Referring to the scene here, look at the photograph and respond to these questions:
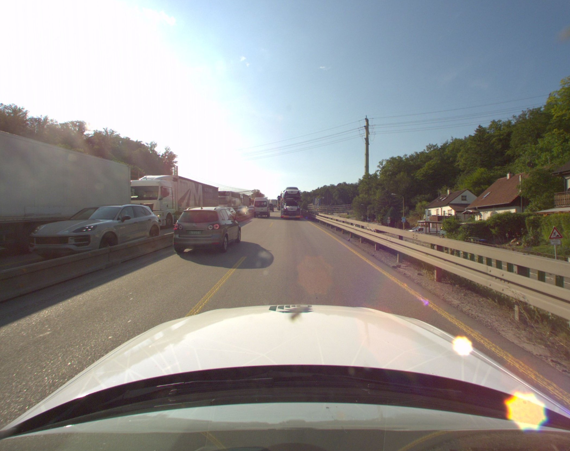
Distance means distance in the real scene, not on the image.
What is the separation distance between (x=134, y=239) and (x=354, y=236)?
10.3 m

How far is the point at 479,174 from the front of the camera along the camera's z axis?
5581 cm

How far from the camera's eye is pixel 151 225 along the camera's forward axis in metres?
11.1

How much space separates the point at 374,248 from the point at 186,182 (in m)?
18.1

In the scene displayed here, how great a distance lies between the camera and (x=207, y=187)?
29322 millimetres

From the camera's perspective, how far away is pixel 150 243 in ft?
30.0

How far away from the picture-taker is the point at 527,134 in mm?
59885

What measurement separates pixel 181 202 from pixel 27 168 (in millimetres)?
12503

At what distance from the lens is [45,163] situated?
9.67 m

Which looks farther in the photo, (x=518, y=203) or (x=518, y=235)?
(x=518, y=203)

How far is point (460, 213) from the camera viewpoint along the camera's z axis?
4622cm

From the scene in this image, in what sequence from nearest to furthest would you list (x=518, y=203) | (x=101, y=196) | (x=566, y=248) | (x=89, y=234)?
1. (x=89, y=234)
2. (x=101, y=196)
3. (x=566, y=248)
4. (x=518, y=203)

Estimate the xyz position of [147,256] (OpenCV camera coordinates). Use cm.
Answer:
(-435, 95, 842)

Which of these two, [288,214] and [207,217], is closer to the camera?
[207,217]

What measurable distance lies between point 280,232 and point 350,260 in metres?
8.66

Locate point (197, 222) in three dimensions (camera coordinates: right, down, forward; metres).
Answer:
(-2.64, -0.10, 7.92)

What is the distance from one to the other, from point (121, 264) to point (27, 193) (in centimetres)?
513

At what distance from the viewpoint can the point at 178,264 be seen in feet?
24.3

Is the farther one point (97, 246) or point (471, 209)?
point (471, 209)

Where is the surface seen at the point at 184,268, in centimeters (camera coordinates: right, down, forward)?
(-258, 107, 684)

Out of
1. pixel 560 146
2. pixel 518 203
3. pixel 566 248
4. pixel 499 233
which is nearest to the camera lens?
pixel 566 248

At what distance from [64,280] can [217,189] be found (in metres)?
28.7

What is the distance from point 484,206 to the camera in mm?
37476
